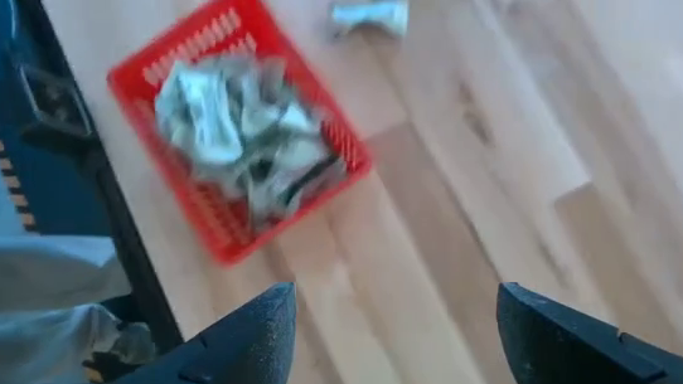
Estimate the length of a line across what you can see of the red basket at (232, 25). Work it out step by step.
True span ≈ 11.3 cm
Edge pixels: (162, 173), (310, 71)
Span in pixels = √((310 − 162)² + (173 − 71)²) = 180 px
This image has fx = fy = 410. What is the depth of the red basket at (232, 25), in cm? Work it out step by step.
Depth = focal length × true span / span in pixels = 410 × 11.3 / 180 = 25.7 cm
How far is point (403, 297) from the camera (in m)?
0.290
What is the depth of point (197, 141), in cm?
24.4
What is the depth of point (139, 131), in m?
0.256
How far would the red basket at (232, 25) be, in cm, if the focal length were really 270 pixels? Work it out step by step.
Depth = focal length × true span / span in pixels = 270 × 11.3 / 180 = 16.9 cm
